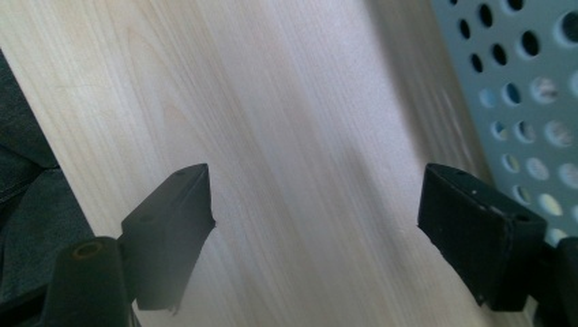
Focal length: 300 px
How far off is the spot at pixel 529,255 from whoever took this picture? 6.3 cm
Please report the distance between the lens and the spot at pixel 363,131. 15.2 cm
What is the depth value of the spot at pixel 322,243? 16.1 cm
depth of the spot at pixel 177,138 15.9 cm
